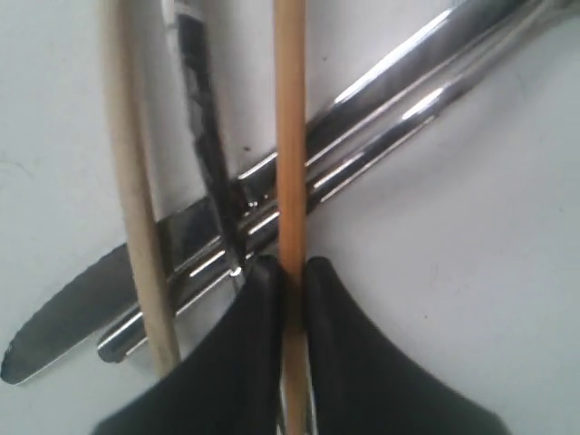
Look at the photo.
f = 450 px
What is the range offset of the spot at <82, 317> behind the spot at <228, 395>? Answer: 63 mm
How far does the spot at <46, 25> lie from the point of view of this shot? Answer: 113 mm
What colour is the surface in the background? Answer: Pale grey or white
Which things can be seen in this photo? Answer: Wooden sticks, shiny metal utensils, dark gripper fingers
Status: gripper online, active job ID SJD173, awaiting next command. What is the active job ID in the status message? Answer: SJD173
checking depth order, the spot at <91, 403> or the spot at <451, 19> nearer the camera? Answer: The spot at <451, 19>
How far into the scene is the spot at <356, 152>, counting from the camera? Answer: 120 mm
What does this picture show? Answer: Thin wooden sticks and shiny metal utensils lie across one another on a pale surface, with dark gripper fingers at the bottom edge.
